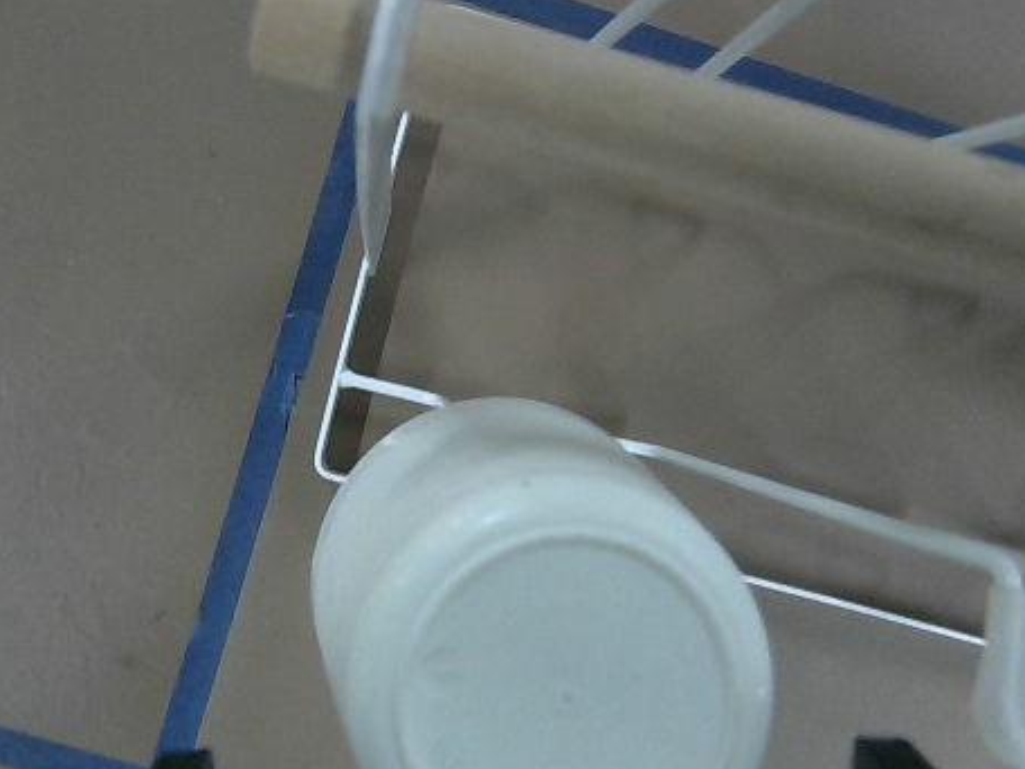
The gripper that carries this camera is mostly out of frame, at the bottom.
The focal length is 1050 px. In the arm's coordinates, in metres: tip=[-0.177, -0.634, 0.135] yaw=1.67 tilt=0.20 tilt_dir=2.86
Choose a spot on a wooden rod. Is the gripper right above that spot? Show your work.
Wooden rod: pixel (727, 145)
Where the gripper would land: (526, 767)
Gap right in the image ≈ 0.019 m
Gap up in the image ≈ 0.082 m
Image right, in the arm's axes = (cos(yaw), sin(yaw)) = (cos(1.67), sin(1.67)) = (-0.099, 0.995)
Image up, in the arm's axes = (-sin(yaw), cos(yaw)) = (-0.995, -0.099)
Move = gap right * image right + gap up * image up = 0.019 * (-0.099, 0.995) + 0.082 * (-0.995, -0.099) = (-0.083, 0.011) m
Target = tip + move = (-0.177, -0.634) + (-0.083, 0.011) = (-0.260, -0.623) m
Length of the move = sqrt((-0.083)^2 + 0.011^2) = 0.084 m
Lined up (within 0.02 m)? 0.084 >= 0.02, so no
